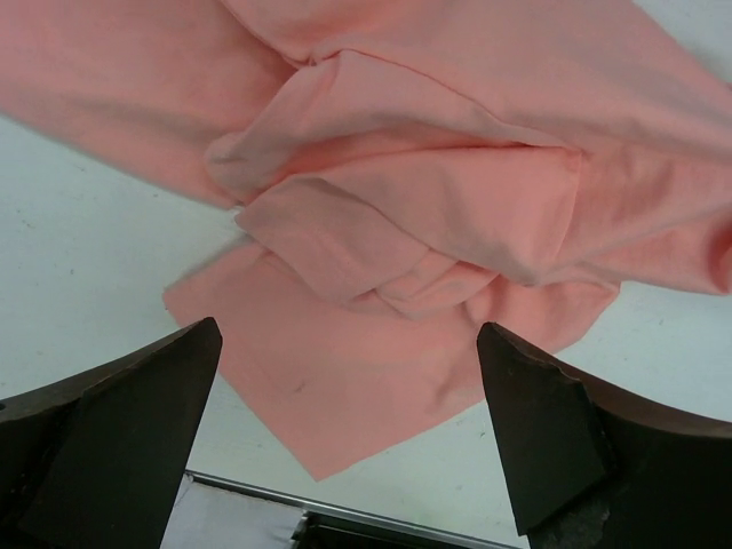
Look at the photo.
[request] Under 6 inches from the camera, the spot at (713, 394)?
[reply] Nope.
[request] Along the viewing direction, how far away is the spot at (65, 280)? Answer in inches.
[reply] 10 inches.
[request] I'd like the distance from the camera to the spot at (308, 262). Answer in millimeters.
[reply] 224 millimeters.
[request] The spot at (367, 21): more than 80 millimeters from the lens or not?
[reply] Yep.
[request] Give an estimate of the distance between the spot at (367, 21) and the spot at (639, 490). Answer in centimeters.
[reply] 17 centimeters.
